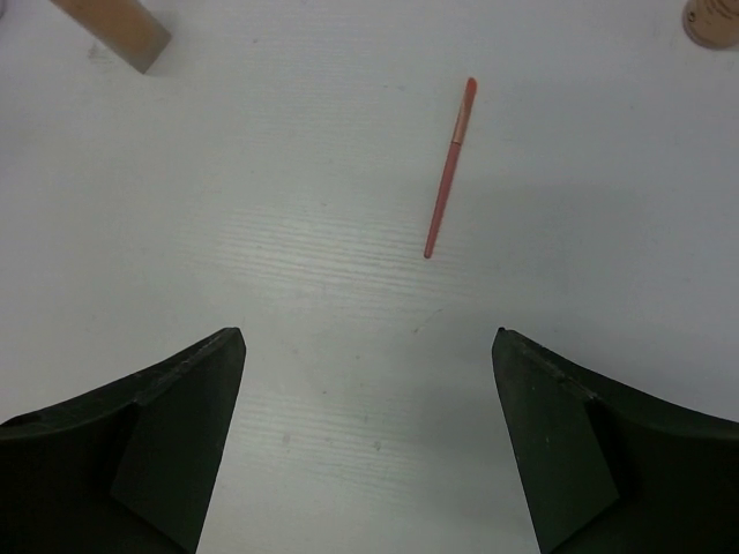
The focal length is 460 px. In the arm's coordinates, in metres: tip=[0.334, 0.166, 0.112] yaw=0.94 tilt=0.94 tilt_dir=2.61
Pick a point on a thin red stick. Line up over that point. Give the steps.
Thin red stick: pixel (449, 167)
Spot straight below the gripper: (394, 327)
Gap right in the image: about 0.032 m
Gap up in the image: about 0.090 m
Image right, in the arm's axes = (cos(yaw), sin(yaw)) = (cos(0.94), sin(0.94)) = (0.590, 0.808)
Image up, in the arm's axes = (-sin(yaw), cos(yaw)) = (-0.808, 0.590)
Move = gap right * image right + gap up * image up = 0.032 * (0.590, 0.808) + 0.090 * (-0.808, 0.590) = (-0.054, 0.079) m
Target = tip + move = (0.334, 0.166) + (-0.054, 0.079) = (0.280, 0.245) m
Length of the move = sqrt((-0.054)^2 + 0.079^2) = 0.096 m
Lined up to begin with (within 0.02 m)? 0.096 >= 0.02, so no
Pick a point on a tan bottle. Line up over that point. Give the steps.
Tan bottle: pixel (117, 25)
Spot straight below the gripper: (394, 327)
Gap right in the image: about -0.150 m
Gap up in the image: about 0.169 m
Image right, in the arm's axes = (cos(yaw), sin(yaw)) = (cos(0.94), sin(0.94)) = (0.590, 0.808)
Image up, in the arm's axes = (-sin(yaw), cos(yaw)) = (-0.808, 0.590)
Move = gap right * image right + gap up * image up = -0.150 * (0.590, 0.808) + 0.169 * (-0.808, 0.590) = (-0.225, -0.021) m
Target = tip + move = (0.334, 0.166) + (-0.225, -0.021) = (0.109, 0.145) m
Length of the move = sqrt((-0.225)^2 + (-0.021)^2) = 0.226 m
Lined up to begin with (within 0.02 m)? 0.226 >= 0.02, so no
